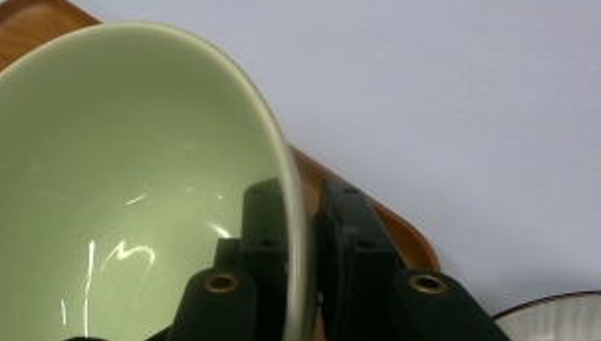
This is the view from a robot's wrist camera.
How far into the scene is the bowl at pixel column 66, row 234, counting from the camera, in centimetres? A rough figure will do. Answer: 15 centimetres.
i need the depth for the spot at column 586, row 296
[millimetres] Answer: 153 millimetres.
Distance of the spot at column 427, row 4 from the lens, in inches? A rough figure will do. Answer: 11 inches.
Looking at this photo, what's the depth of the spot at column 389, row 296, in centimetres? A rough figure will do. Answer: 7 centimetres.
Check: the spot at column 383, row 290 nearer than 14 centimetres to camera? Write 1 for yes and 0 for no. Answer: 1
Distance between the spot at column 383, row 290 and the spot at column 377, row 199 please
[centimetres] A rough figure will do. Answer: 14 centimetres.
